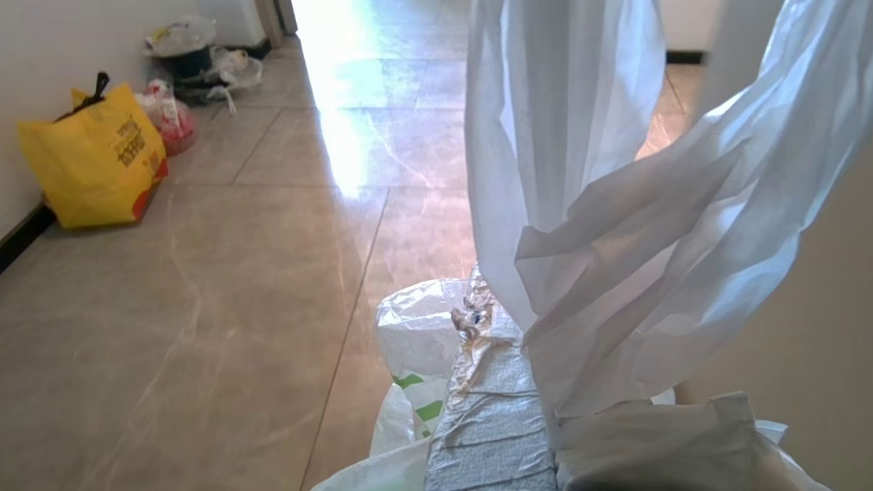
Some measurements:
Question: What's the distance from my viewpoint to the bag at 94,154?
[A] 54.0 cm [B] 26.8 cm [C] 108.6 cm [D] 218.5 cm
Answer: [C] 108.6 cm

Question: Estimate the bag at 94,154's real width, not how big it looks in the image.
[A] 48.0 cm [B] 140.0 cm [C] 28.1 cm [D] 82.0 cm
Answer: [C] 28.1 cm

